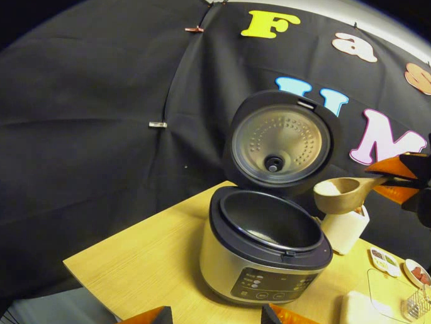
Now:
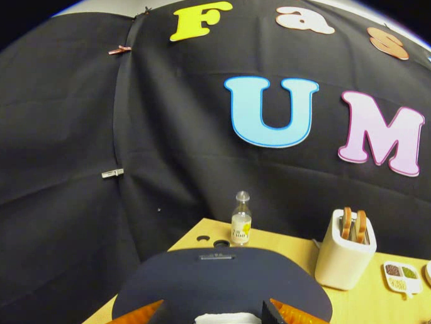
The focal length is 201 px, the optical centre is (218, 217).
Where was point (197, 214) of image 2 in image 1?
[217, 178]
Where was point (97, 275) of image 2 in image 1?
[109, 214]
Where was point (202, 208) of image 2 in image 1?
[225, 173]
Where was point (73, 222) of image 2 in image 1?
[109, 157]
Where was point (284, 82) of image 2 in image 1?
[323, 90]
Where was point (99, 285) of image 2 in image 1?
[109, 223]
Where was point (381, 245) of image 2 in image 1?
[367, 237]
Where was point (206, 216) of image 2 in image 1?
[225, 180]
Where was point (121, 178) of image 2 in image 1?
[162, 131]
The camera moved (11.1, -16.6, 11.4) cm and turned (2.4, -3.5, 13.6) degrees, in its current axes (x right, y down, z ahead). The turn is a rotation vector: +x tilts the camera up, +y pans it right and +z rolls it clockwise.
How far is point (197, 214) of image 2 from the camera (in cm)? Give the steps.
Same point in image 1: (217, 178)
Lens distortion: too large to triangulate
Depth ≈ 83.8 cm
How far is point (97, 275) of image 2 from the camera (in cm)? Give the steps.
Same point in image 1: (109, 214)
Lens distortion: too large to triangulate
Depth ≈ 77.8 cm
